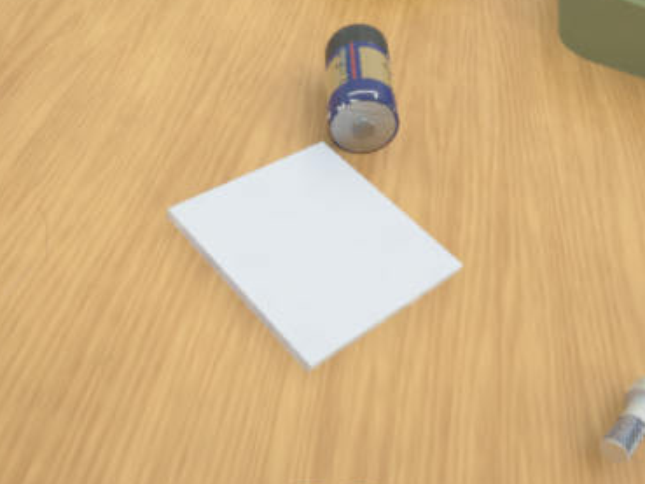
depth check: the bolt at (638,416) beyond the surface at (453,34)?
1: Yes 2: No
2
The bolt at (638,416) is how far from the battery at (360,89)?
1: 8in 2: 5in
2
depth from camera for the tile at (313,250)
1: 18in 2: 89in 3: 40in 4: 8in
4
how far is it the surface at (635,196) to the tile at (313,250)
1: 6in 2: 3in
1
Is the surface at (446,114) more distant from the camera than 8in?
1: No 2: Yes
2
